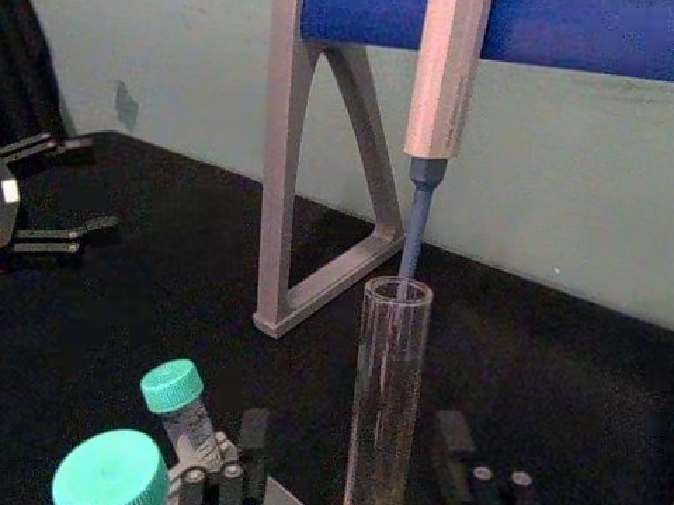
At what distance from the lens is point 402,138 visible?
0.475 meters

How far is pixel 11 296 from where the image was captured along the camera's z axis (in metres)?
0.469

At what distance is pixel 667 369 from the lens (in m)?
0.353

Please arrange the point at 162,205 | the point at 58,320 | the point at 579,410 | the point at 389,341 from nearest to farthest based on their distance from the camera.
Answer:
the point at 389,341
the point at 579,410
the point at 58,320
the point at 162,205

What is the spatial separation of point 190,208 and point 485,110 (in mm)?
329

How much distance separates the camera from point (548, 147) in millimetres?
390

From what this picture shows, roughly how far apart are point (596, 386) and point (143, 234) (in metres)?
0.420

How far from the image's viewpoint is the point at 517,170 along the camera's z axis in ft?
1.357

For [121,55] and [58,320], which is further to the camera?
[121,55]

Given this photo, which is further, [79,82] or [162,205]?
[79,82]

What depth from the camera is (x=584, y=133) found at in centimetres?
36.8

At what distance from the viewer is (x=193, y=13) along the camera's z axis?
589mm

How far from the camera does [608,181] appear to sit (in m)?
0.372

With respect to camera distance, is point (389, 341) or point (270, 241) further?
point (270, 241)

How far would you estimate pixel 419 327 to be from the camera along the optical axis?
14.3 cm

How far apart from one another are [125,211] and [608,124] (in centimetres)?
47.2

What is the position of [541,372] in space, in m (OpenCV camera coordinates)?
(0.133, 0.078, 0.360)

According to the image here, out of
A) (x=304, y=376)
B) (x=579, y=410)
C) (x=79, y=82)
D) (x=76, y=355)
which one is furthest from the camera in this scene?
(x=79, y=82)

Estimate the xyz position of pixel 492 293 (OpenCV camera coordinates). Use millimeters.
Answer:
(120, 32, 431)

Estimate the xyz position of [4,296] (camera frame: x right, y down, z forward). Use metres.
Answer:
(-0.287, 0.038, 0.470)

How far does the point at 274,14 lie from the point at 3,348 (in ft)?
1.034

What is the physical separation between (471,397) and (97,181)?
528 mm

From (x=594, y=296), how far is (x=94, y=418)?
36.3 cm
